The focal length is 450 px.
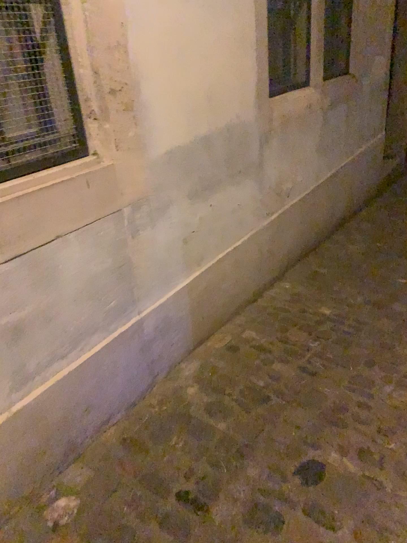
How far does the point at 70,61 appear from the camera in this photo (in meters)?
1.36

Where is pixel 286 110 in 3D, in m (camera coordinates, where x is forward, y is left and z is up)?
(2.61, -0.48, 0.90)

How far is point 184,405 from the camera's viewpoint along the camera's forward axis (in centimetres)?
180

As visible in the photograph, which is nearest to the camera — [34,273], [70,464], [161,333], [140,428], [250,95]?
[34,273]

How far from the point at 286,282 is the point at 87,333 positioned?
5.13 feet

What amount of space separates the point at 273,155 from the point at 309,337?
3.38 feet

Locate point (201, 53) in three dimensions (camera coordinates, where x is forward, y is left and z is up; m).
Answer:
(1.80, 0.00, 0.85)

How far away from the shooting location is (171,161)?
1.77 m

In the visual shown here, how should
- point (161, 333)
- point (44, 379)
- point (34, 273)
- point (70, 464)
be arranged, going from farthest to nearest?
point (161, 333) > point (70, 464) > point (44, 379) > point (34, 273)

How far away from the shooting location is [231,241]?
89.4 inches

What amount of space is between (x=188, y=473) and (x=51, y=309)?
71cm

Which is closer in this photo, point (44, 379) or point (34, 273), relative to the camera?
point (34, 273)

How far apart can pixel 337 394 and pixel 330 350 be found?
33 cm

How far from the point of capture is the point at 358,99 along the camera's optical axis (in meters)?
3.72

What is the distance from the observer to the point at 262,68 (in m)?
2.29

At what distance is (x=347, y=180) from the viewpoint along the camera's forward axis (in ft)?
12.5

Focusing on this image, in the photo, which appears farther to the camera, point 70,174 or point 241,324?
point 241,324

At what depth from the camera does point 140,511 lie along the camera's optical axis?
1.39 meters

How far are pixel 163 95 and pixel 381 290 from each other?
1.76 m

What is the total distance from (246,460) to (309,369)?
0.58 m

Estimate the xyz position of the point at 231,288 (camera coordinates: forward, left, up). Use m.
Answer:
(2.35, -0.15, -0.12)

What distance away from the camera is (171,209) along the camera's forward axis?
1.82 metres
